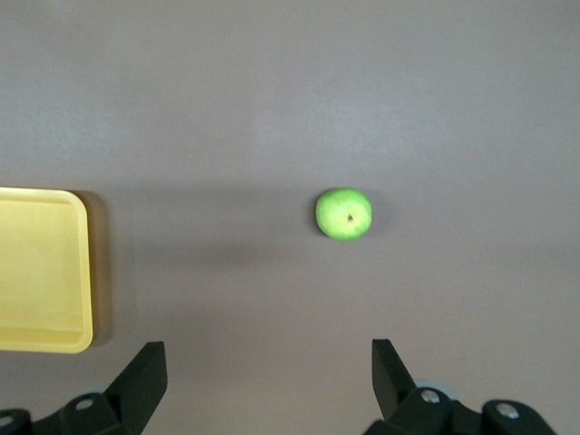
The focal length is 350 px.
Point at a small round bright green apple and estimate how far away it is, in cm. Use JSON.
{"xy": [343, 208], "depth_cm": 47.8}
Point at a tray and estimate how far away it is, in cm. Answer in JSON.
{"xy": [45, 280], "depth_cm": 56.9}
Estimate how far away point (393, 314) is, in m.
0.57
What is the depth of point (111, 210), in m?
0.55
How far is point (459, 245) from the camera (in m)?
0.55
